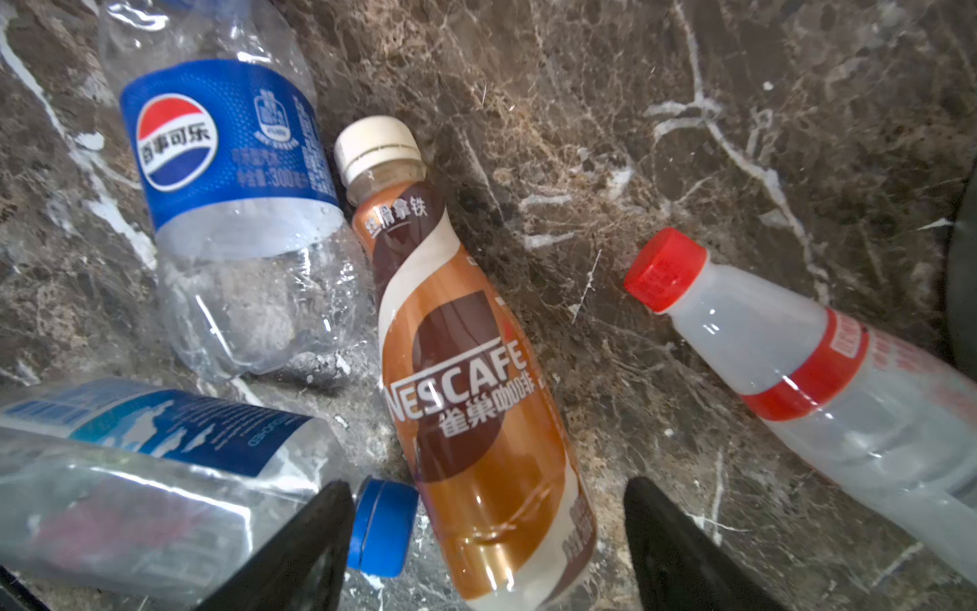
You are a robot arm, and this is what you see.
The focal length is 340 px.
Operator: Express the milky red-capped bottle's location in a fingertip-centered frame whose axes match the camera (x right, y down, z forward). Units: cm.
Robot: (11.1, -3.1, 2.8)
Operator: Vector, fingertips to the blue label, camera axes x right, y down, z forward, cm.
Robot: (-7.6, -9.0, 0.6)
